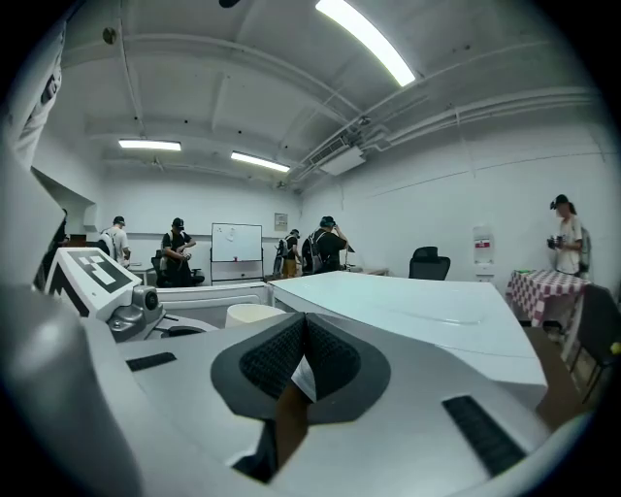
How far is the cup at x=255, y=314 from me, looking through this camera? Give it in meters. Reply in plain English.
Roughly 0.19 m from the viewpoint.
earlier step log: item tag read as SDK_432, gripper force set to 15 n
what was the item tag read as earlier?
the item tag was read as SDK_432.
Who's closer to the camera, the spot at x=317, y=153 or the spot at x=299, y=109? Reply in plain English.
The closer one is the spot at x=299, y=109.
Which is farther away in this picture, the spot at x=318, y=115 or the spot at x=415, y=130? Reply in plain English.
The spot at x=318, y=115 is further.
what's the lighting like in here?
cool white light from ceiling tubes
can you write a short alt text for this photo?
a fisheye view past a dark gripper into a white room where several people in caps are standing around.
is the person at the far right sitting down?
no, they're standing
